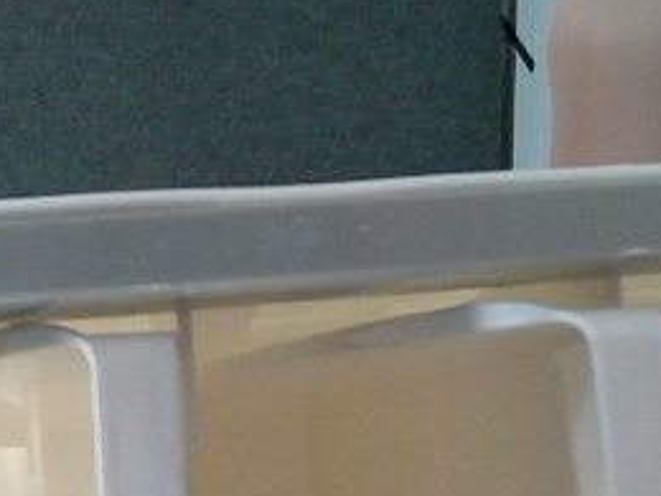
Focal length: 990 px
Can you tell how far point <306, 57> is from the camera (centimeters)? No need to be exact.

260 cm

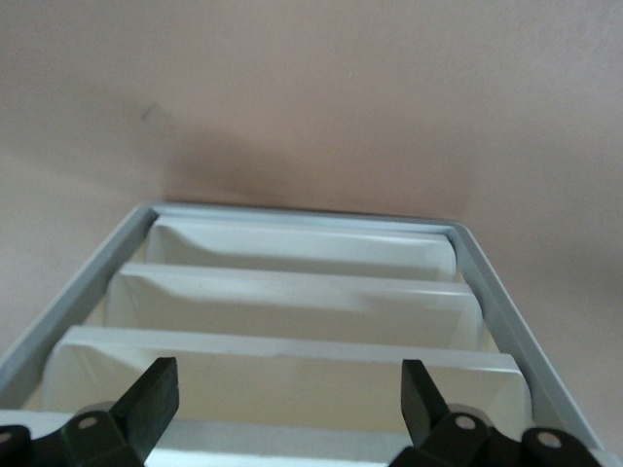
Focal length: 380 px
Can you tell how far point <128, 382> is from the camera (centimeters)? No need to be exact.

21 cm

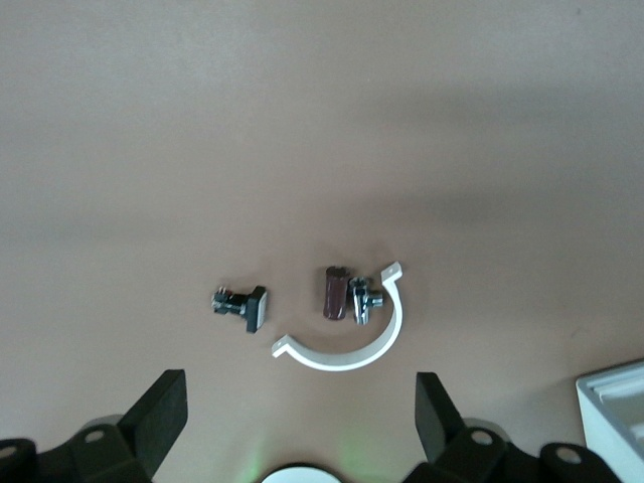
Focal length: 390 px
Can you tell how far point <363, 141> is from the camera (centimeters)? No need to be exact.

41 cm

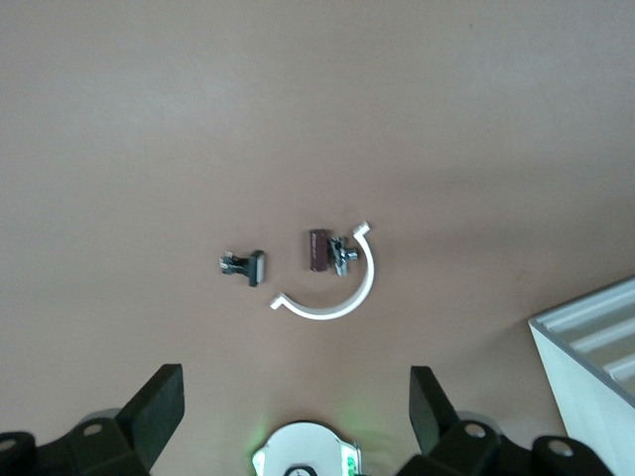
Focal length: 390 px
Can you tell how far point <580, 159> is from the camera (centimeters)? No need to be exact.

57 cm

